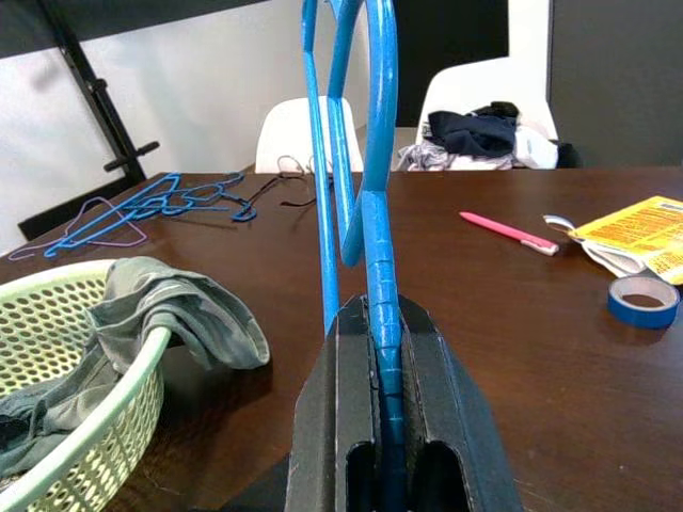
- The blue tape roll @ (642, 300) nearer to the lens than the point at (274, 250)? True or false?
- true
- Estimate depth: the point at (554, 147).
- Seen from the camera, the point at (554, 147) lies at a depth of 95.3 cm.
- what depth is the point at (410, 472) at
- The point at (410, 472) lies at roughly 7.0 cm from the camera.
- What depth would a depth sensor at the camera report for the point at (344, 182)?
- The distance between the lens and the point at (344, 182) is 14.1 cm.
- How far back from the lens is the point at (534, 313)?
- The range from the camera to the point at (534, 313) is 36.6 cm.
